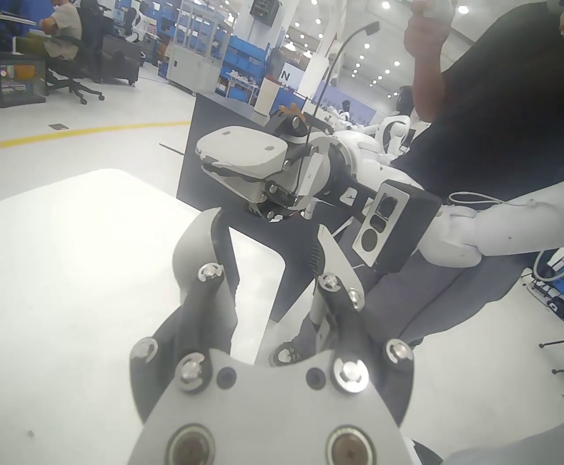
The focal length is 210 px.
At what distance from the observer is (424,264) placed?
49.6cm

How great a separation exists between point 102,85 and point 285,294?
415.8 centimetres

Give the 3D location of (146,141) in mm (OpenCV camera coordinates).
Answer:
(-1394, -986, 2246)

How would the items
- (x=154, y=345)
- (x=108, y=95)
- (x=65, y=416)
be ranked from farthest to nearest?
(x=108, y=95)
(x=65, y=416)
(x=154, y=345)

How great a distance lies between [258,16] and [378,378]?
24.292 ft

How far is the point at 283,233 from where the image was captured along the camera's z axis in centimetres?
86.2

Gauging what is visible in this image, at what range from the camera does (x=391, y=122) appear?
74.59 inches

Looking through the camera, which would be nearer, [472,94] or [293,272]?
[472,94]

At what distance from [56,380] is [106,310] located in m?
0.109

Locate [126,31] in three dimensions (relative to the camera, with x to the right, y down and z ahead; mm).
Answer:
(-2456, -3325, 3155)

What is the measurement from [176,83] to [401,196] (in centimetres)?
642.1

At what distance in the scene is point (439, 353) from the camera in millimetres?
1676

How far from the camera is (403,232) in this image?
0.171 metres

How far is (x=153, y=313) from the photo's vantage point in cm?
35.5

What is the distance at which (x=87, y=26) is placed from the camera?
7.348ft

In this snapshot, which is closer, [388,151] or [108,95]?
[388,151]

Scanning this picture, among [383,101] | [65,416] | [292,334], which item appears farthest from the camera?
[383,101]

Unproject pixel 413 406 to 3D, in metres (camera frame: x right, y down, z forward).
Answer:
(0.859, 1.081, 1.215)

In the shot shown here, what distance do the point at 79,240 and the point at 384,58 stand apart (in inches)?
308.69

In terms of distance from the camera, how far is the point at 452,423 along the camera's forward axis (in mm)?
1197

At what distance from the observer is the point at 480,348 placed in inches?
75.94

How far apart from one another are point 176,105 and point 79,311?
4.425 metres

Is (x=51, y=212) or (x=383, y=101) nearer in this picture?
(x=51, y=212)
